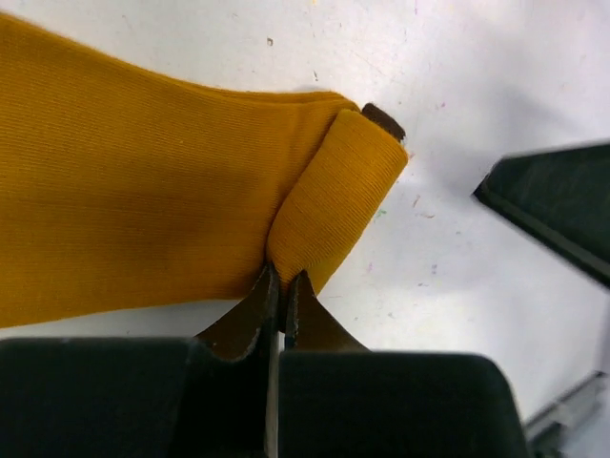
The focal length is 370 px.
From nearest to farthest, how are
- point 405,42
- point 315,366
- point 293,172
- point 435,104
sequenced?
point 315,366, point 293,172, point 405,42, point 435,104

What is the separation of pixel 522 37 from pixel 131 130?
0.933 ft

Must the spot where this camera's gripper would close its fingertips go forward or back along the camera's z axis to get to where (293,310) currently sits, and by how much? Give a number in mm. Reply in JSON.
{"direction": "back", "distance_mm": 49}

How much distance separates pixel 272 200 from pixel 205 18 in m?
0.070

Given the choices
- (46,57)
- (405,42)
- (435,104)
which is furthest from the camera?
(435,104)

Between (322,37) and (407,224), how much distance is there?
11.2cm

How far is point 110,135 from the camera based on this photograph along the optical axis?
0.113m

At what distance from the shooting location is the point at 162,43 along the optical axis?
12.6 centimetres

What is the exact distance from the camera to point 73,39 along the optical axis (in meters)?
0.111

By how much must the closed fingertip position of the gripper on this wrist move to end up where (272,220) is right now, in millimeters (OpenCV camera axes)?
(-7, -22, 4)

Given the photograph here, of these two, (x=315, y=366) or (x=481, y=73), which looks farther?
(x=481, y=73)

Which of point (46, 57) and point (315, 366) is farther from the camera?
point (46, 57)

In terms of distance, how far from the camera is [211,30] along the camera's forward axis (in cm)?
13.5

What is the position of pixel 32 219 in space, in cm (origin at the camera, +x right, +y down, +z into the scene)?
(-7.8, -0.3, 10.6)

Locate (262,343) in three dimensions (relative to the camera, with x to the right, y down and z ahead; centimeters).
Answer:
(-0.9, 2.4, 7.9)

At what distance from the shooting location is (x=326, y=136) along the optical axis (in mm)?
153

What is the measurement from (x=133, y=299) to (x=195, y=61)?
3.41 inches

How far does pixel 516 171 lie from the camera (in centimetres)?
11.5

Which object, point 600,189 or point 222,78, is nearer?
point 600,189

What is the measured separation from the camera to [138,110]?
118 millimetres

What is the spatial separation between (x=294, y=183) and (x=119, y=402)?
5.06 inches

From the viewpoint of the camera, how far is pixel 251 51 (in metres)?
0.145

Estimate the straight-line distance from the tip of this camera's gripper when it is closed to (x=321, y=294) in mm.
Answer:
44

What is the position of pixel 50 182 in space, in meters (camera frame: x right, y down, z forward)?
(-0.073, -0.014, 0.106)

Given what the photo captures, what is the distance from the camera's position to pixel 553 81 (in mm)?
309

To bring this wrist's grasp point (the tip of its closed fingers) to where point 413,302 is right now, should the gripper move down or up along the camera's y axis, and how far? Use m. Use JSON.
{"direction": "down", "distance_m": 0.028}

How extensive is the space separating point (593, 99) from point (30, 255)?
1.560 feet
